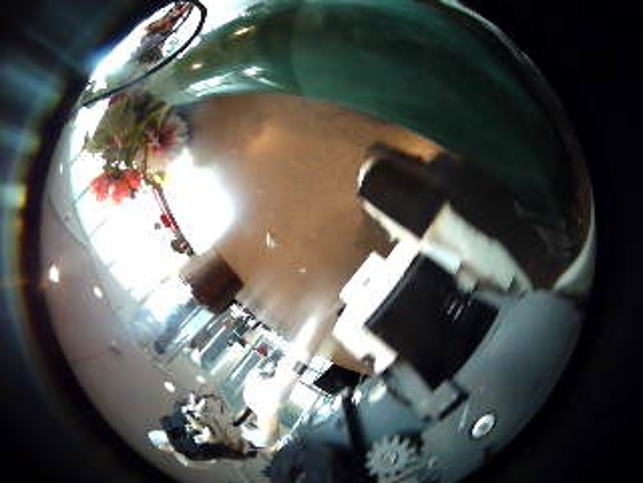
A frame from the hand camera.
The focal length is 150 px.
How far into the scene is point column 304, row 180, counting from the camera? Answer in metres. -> About 0.080 metres from the camera.
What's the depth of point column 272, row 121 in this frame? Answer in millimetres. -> 67 millimetres from the camera.
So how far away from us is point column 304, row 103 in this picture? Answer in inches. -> Depth: 2.1 inches.
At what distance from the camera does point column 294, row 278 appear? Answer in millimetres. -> Looks like 149 millimetres.
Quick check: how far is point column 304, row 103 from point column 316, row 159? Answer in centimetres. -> They're about 2.8 centimetres apart.
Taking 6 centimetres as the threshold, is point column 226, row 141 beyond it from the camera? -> Yes
